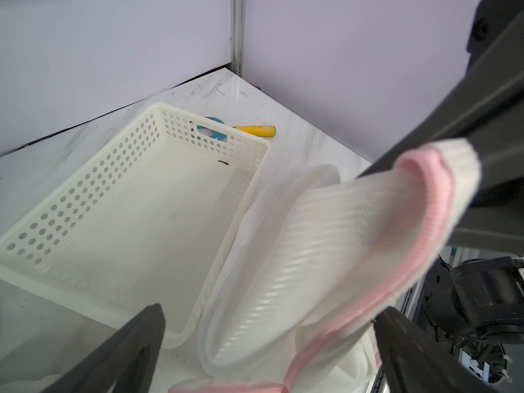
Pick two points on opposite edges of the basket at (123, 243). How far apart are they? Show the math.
Real size ≈ 35.2 cm
Opposite edges: (79, 312), (168, 105)
Size in pixels = √((168 - 79)² + (312 - 105)²) = 225 px
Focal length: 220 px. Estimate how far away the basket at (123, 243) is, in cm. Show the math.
Depth = focal length × real size / size in pixels = 220 × 35.2 / 225 = 34.4 cm
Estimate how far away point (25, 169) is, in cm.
40.9
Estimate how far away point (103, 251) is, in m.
0.347
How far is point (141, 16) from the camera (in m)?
0.469
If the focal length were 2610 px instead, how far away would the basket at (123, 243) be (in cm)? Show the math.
Depth = focal length × real size / size in pixels = 2610 × 35.2 / 225 = 408.3 cm
